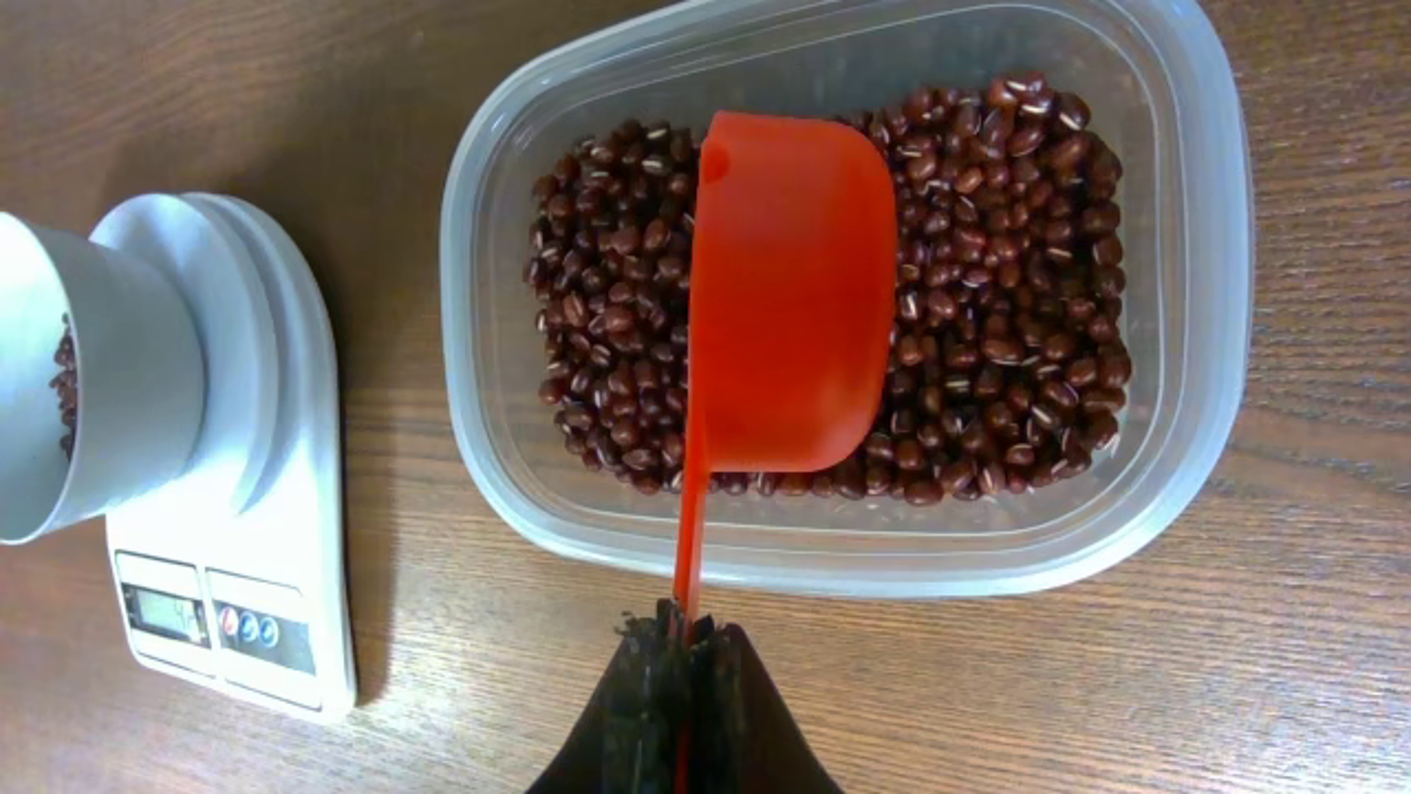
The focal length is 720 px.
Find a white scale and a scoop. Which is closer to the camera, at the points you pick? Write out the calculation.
White scale: pixel (228, 541), depth ~ 30.4 cm
Scoop: pixel (796, 206), depth ~ 9.8 cm
Compare the depths: 9.8 < 30.4
Closer to the camera: scoop
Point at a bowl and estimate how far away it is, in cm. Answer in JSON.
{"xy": [785, 58], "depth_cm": 15.0}
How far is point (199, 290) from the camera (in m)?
0.28
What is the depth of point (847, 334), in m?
0.10
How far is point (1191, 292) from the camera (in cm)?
11.0
